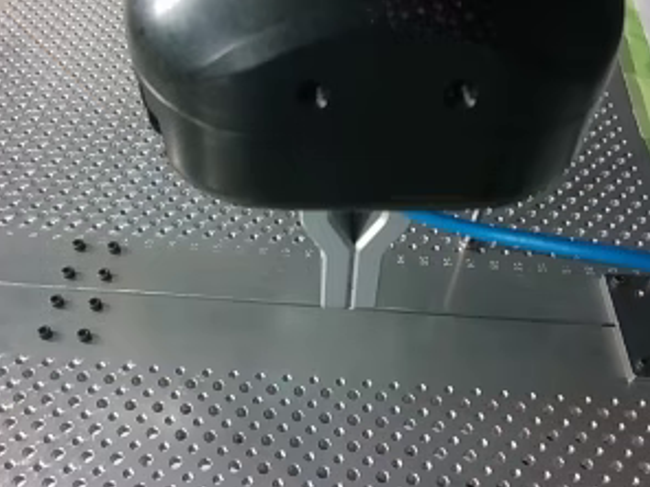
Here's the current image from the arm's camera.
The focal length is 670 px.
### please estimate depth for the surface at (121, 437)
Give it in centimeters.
45.6

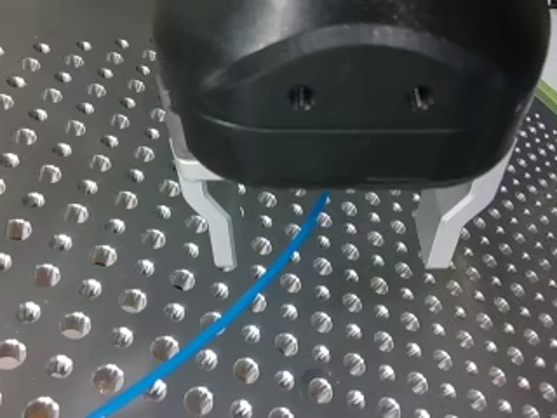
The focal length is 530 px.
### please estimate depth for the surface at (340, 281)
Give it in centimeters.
22.6

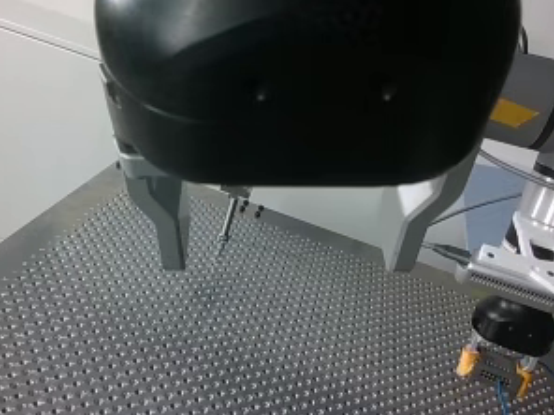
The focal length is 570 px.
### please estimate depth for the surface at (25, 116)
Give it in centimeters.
162.6

